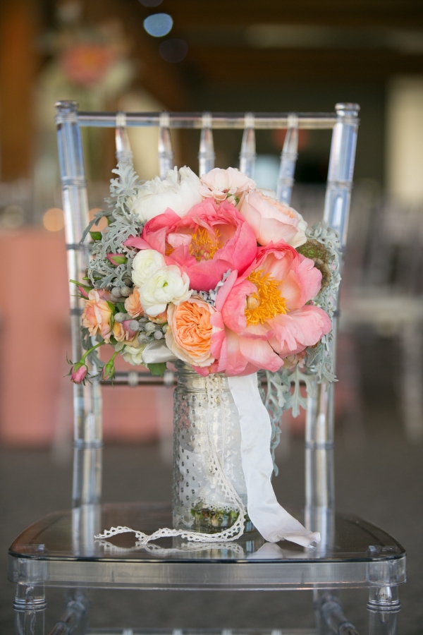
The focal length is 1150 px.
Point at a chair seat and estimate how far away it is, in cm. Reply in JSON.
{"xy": [194, 562], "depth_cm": 119.0}
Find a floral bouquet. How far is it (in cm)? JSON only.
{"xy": [214, 296], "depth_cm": 121.5}
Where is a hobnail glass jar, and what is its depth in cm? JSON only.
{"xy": [197, 453], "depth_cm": 128.6}
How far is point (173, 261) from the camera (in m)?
1.224
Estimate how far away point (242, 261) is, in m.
1.212
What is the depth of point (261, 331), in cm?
121.0
